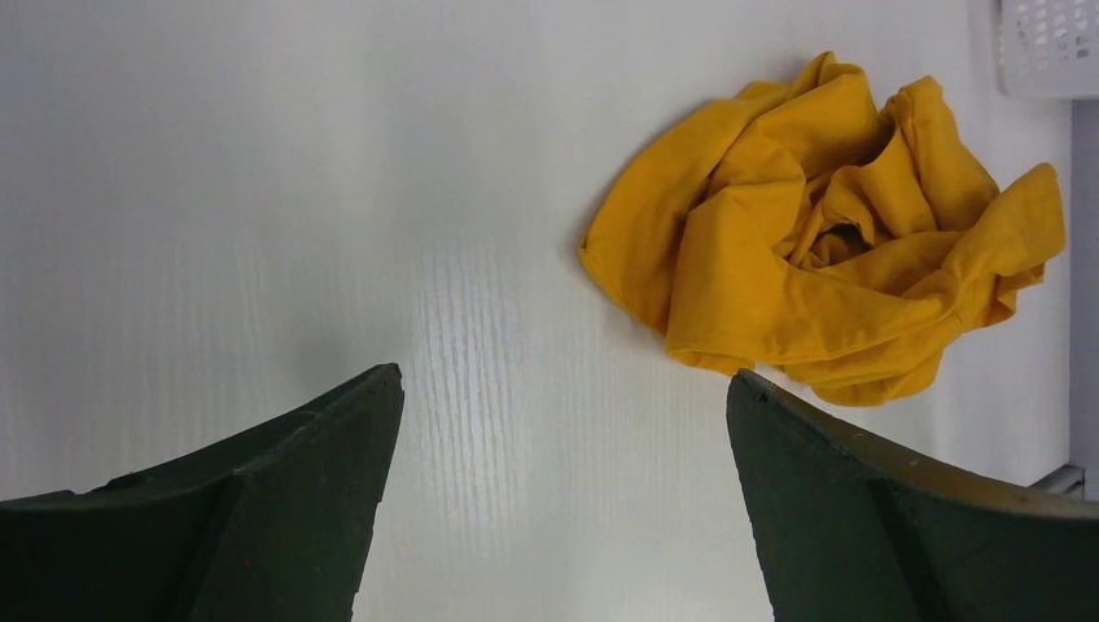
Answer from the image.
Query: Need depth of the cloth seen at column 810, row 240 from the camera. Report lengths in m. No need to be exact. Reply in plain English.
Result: Its depth is about 0.31 metres.
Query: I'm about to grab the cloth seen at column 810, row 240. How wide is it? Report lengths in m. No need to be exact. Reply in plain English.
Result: Roughly 0.18 metres.
